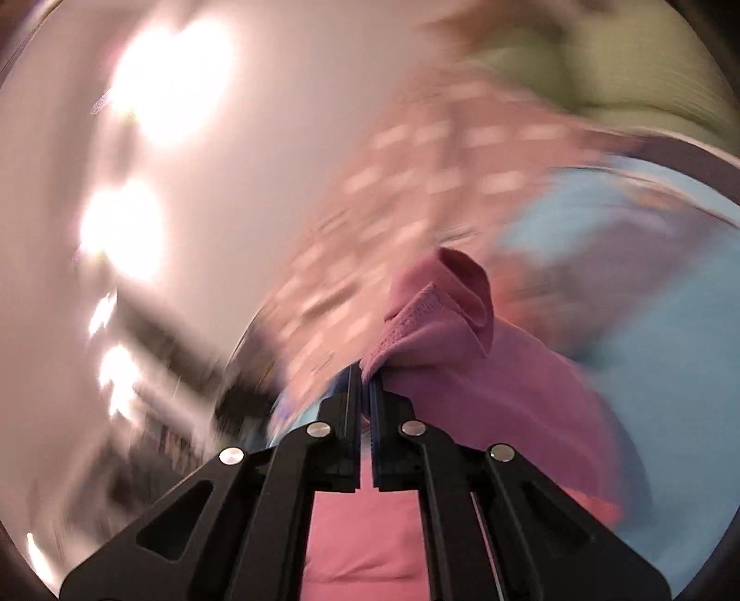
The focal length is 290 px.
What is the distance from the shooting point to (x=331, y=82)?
0.938 meters

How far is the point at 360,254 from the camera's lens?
103.6 centimetres

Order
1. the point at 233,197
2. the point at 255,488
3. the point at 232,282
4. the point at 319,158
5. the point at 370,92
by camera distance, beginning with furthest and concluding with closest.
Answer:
the point at 232,282 > the point at 233,197 > the point at 319,158 > the point at 370,92 > the point at 255,488

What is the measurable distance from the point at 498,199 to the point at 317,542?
80.9 centimetres

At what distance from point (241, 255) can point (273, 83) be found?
904mm

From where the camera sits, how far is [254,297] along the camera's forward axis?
152.3cm

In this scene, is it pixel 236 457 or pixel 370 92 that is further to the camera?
pixel 370 92

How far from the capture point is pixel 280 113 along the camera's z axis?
40.70 inches

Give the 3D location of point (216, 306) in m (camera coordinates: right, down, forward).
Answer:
(-0.956, 0.034, 1.640)

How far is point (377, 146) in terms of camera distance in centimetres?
95.7

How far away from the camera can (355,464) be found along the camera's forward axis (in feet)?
0.233

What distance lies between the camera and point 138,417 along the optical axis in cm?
292.6

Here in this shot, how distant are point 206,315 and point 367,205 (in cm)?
136.6

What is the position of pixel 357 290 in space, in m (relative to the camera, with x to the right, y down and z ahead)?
(-0.031, -0.038, 1.004)

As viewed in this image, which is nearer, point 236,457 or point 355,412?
point 236,457

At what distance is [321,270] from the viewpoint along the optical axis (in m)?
1.160

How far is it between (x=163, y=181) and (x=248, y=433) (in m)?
1.476

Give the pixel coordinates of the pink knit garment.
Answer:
(440,324)
